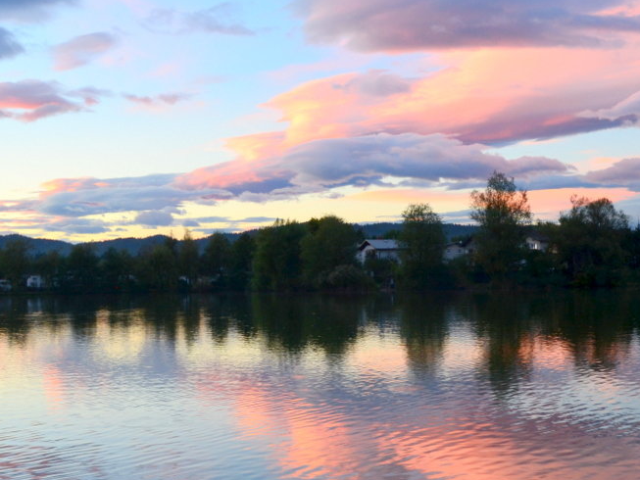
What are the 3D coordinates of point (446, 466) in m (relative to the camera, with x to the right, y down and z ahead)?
(2.47, 4.43, 14.76)

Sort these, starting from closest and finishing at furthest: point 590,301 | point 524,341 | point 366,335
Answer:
point 524,341, point 366,335, point 590,301

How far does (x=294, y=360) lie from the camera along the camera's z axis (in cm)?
3331

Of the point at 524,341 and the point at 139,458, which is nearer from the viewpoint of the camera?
the point at 139,458

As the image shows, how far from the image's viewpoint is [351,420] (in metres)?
19.7

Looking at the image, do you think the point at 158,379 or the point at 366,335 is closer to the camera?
the point at 158,379

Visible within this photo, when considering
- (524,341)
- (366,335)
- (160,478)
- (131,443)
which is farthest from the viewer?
(366,335)

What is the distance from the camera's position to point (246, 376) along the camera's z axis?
2852 centimetres

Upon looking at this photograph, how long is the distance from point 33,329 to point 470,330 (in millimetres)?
32345

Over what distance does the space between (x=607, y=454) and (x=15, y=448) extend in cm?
1310

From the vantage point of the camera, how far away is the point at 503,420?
738 inches

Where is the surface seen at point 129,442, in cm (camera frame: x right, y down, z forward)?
(-436, 469, 1810)

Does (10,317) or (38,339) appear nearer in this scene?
(38,339)

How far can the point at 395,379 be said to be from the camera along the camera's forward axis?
87.0ft

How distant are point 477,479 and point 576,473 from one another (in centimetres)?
187

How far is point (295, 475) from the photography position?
1461 cm

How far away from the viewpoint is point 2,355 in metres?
39.7

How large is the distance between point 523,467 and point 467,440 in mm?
2545

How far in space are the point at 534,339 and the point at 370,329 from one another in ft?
42.2

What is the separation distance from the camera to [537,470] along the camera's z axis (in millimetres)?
14130

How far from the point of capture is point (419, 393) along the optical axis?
76.8 ft

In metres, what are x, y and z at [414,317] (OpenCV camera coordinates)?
(7.27, 6.03, 58.97)

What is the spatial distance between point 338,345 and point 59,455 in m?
23.0
